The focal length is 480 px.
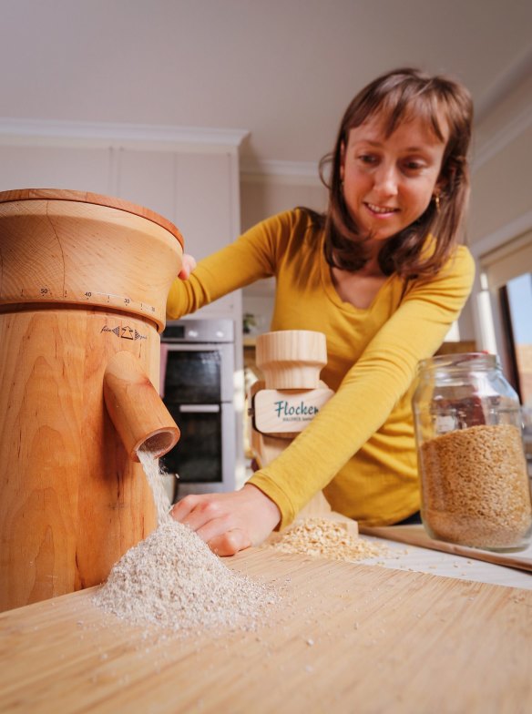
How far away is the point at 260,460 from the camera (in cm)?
66

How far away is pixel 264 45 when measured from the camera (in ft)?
7.09

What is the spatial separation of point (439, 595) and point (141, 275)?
12.0 inches

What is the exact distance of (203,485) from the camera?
2244mm

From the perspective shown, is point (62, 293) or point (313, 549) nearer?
point (62, 293)

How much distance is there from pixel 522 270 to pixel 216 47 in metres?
1.90

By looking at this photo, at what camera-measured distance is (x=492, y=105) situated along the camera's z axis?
2.49 m

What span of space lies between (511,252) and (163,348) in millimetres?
1937

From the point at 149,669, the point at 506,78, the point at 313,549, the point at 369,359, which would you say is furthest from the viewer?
the point at 506,78

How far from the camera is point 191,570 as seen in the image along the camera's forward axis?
325mm

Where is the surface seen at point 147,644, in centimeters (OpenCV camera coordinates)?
(-6, 15, 25)

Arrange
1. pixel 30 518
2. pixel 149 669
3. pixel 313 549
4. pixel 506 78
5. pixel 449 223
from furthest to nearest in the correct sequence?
1. pixel 506 78
2. pixel 449 223
3. pixel 313 549
4. pixel 30 518
5. pixel 149 669

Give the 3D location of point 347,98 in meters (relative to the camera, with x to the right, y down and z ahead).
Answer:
(0.43, -1.37, 2.55)

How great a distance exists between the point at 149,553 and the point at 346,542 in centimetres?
30

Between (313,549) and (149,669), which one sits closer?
(149,669)

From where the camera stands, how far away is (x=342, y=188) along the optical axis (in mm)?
952

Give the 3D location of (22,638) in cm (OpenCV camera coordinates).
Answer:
(-13, 15, 25)

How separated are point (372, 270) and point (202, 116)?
2.10 meters

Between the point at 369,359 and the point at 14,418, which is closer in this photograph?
the point at 14,418

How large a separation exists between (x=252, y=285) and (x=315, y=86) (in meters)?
1.10

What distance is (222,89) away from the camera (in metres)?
2.43

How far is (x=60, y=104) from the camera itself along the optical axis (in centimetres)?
251

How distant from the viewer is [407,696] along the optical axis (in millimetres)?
203
